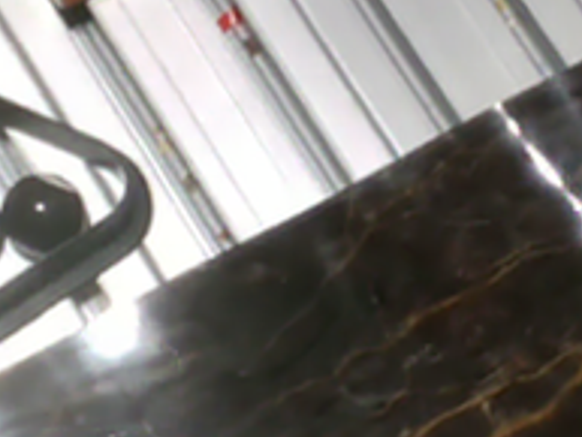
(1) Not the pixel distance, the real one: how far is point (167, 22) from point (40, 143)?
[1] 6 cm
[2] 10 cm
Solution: [1]
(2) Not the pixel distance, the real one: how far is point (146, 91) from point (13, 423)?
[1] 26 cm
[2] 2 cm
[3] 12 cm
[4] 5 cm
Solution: [3]
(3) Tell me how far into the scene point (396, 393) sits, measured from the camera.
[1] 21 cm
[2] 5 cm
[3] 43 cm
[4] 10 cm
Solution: [3]
